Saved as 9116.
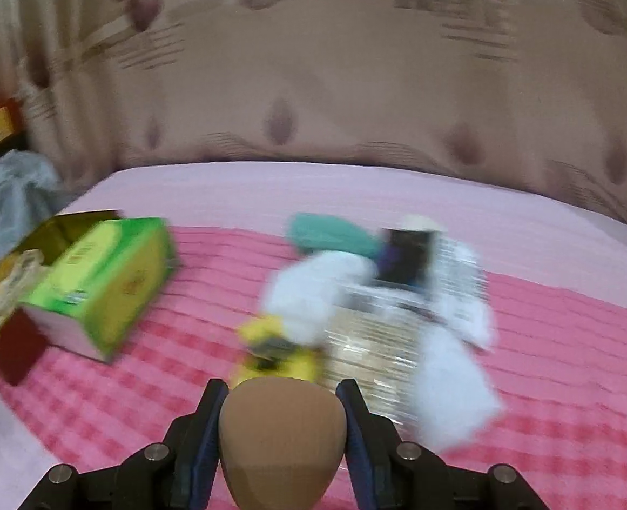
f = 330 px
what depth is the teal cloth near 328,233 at 0.262 meters.
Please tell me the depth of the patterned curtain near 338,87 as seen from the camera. 0.424 meters or so.
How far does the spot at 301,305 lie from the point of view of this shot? Close to 0.216 meters.
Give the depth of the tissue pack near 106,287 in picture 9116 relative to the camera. The tissue pack near 106,287 in picture 9116 sits about 0.216 meters away.
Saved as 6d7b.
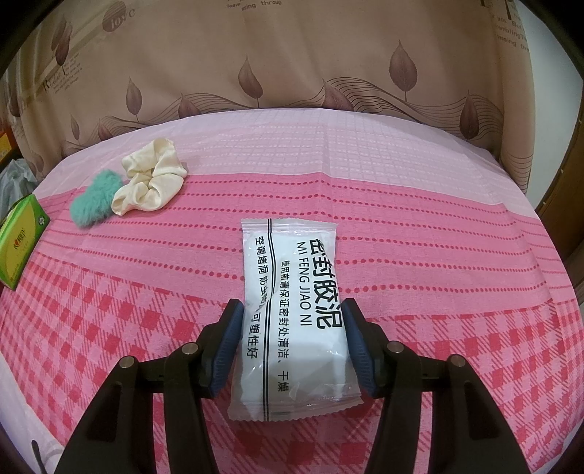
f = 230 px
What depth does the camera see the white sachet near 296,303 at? Looks like 0.110 meters.
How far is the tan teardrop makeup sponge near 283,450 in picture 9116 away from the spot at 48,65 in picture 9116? That's roughly 0.776 meters.
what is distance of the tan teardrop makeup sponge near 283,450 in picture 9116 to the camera Somewhere near 0.085 meters.
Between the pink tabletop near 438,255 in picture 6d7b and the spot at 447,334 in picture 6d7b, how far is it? That's roughly 0.058 meters.
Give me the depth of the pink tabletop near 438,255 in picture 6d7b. Maybe 0.137 meters.
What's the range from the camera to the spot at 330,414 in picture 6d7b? Roughly 0.083 meters.
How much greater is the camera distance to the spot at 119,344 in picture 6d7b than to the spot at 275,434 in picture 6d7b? The spot at 119,344 in picture 6d7b is 0.022 meters farther back.
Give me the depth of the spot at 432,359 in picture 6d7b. It's 0.068 meters away.
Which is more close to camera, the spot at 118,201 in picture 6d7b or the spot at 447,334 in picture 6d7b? The spot at 447,334 in picture 6d7b, it seems.
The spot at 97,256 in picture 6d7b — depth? About 0.143 meters from the camera.
